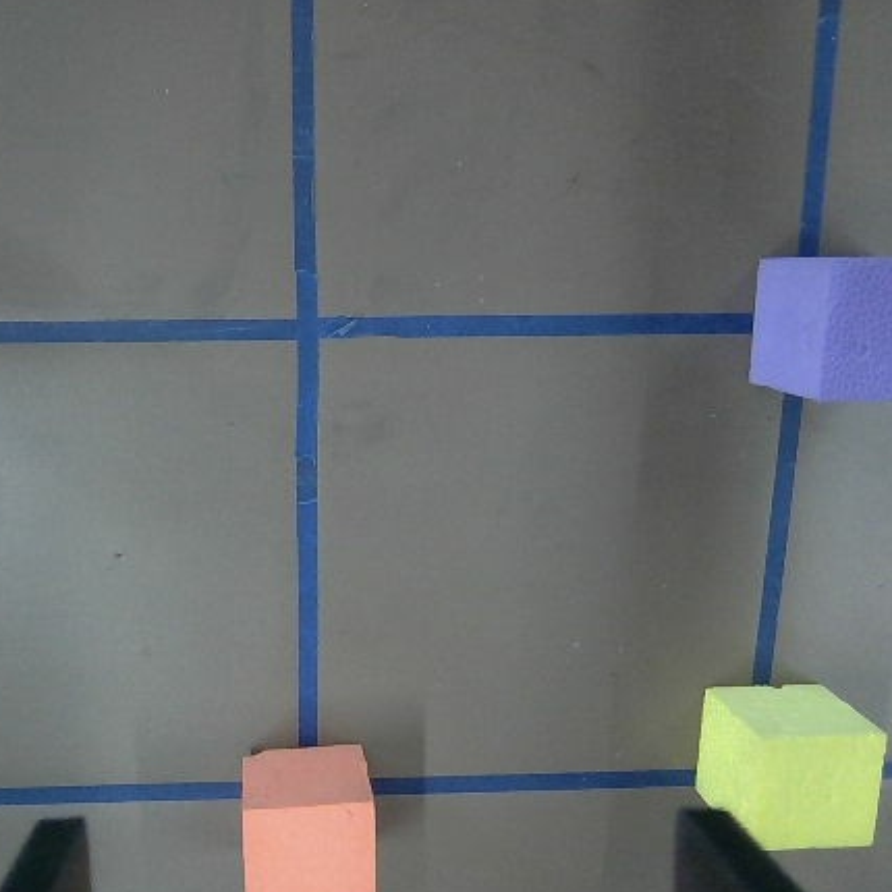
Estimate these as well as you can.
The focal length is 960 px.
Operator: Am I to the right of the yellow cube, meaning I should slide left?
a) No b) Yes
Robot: a
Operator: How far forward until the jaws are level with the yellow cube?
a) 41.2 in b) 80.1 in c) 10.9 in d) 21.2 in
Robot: c
